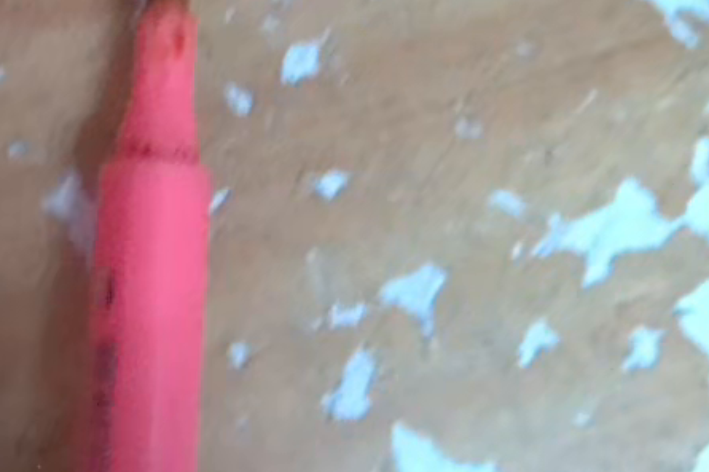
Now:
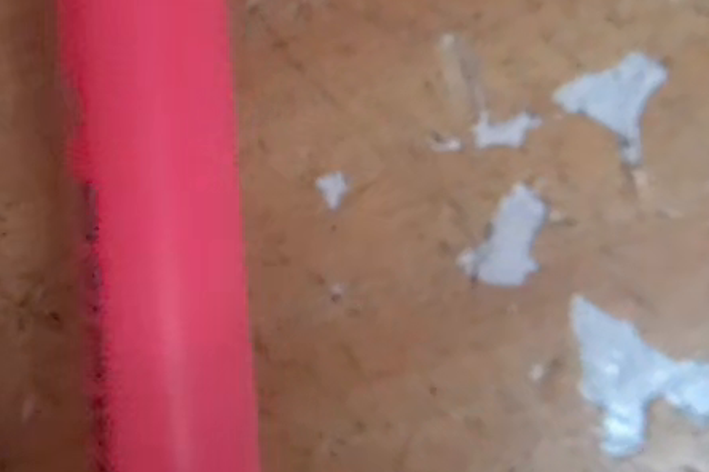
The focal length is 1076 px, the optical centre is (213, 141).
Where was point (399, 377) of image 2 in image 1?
out of view
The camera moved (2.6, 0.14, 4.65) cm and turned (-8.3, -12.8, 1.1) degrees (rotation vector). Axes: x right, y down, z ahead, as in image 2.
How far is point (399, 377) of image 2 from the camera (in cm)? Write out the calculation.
Same point in image 1: out of view, so can't triangulate
Depth by eye ≈ 10.2 cm
